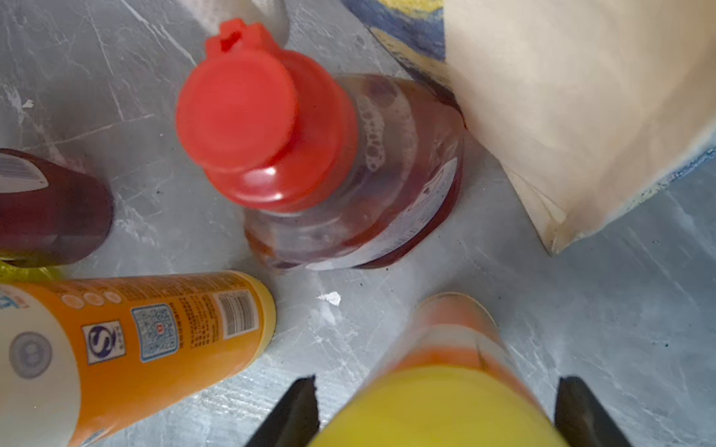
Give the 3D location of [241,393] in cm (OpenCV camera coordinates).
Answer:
(-6.4, 9.1, 29.5)

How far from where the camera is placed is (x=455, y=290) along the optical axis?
0.266 m

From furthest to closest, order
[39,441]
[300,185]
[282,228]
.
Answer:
[39,441] > [282,228] > [300,185]

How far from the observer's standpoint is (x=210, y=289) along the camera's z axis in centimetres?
23.3

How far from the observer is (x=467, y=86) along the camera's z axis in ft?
0.448

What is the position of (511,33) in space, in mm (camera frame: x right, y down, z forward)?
(36, -42, 94)

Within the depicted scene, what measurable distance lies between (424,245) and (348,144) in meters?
0.191

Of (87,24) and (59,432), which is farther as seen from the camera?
(87,24)

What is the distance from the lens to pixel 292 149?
8.0 centimetres

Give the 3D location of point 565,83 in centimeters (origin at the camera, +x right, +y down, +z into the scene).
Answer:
(5.0, -3.1, 9.5)

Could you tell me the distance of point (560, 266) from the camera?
0.252 metres

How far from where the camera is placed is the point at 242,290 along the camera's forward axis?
0.849 feet

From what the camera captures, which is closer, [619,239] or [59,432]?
[59,432]

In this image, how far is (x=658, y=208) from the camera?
0.783ft

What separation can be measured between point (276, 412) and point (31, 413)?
0.082 metres

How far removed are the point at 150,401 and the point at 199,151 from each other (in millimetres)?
136

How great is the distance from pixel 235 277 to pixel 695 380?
262 mm

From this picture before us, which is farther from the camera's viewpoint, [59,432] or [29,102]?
[29,102]

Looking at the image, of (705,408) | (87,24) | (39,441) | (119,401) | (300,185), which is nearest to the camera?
(300,185)

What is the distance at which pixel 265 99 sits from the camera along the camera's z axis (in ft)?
0.245

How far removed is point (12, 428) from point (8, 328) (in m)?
0.022

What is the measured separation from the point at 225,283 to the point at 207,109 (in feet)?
0.599

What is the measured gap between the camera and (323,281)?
28.6 cm
